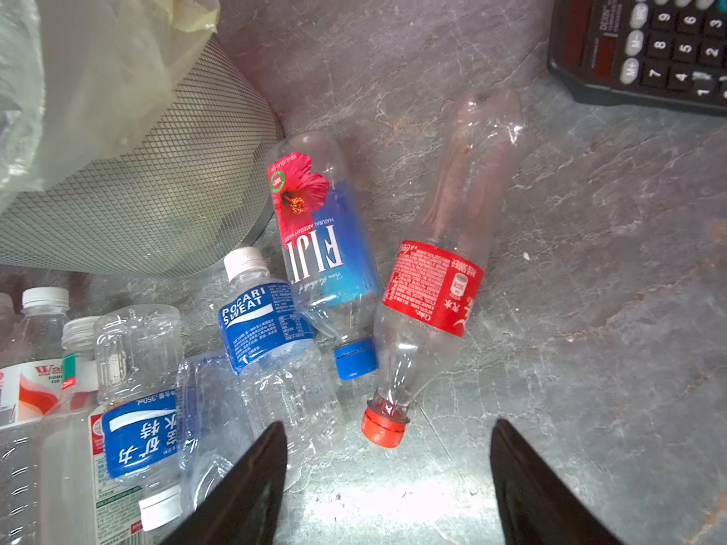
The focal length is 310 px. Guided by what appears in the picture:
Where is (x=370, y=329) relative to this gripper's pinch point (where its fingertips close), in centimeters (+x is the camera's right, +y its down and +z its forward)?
(-0.1, -1.0, 13.6)

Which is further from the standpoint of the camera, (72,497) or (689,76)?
(72,497)

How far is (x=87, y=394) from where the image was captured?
0.29 metres

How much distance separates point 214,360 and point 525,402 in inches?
9.50

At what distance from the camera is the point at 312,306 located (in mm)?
217

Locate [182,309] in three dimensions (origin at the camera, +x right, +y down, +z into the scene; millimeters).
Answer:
(-184, 35, 329)

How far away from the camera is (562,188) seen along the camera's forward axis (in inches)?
9.17

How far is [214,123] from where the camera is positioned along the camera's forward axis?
229 millimetres

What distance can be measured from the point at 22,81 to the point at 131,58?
0.151 ft

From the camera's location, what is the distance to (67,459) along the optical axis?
10.71 inches

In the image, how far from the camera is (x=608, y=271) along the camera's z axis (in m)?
0.21

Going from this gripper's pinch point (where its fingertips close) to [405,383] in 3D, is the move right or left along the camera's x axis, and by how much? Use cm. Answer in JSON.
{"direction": "right", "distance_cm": 2.2}

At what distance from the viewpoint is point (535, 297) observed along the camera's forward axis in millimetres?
227

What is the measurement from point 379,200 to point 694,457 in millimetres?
281

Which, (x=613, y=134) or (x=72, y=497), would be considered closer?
(x=613, y=134)

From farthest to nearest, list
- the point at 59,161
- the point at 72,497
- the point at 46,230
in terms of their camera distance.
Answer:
the point at 72,497
the point at 46,230
the point at 59,161

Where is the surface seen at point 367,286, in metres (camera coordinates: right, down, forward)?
(0.004, 0.009, 0.220)

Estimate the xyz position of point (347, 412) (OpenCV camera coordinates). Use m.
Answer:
(-0.012, 0.109, 0.260)

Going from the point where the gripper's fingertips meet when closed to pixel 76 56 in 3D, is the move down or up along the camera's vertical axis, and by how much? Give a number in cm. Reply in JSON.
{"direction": "up", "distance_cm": 12.0}

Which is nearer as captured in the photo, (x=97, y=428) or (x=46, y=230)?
(x=46, y=230)

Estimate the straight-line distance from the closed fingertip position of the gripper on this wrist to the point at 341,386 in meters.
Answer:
0.18

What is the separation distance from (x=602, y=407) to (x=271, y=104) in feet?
1.29

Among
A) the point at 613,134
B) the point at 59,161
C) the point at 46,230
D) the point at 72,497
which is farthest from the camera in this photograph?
the point at 72,497

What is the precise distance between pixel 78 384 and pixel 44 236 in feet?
0.53

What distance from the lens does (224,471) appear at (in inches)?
9.36

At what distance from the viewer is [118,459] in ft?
0.79

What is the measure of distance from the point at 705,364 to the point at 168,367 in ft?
1.33
